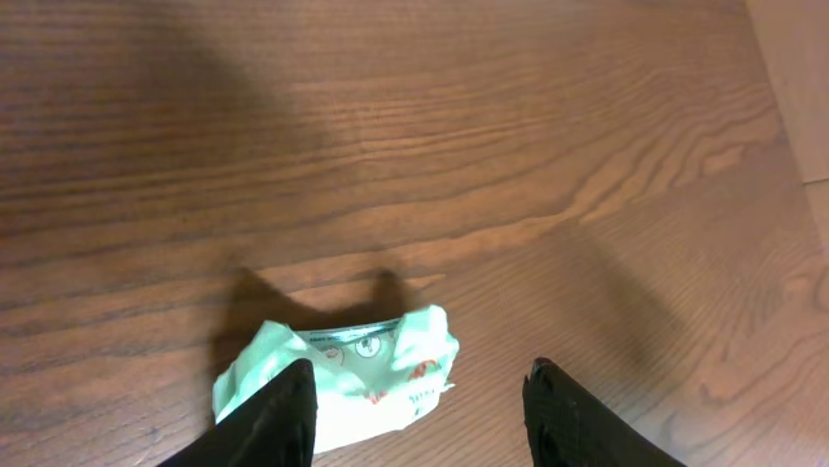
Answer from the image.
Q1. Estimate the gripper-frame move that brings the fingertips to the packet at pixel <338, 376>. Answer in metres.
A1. 0.031 to the left, then 0.055 down, then 0.057 forward

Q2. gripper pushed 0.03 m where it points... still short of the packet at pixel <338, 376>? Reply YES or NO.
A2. YES

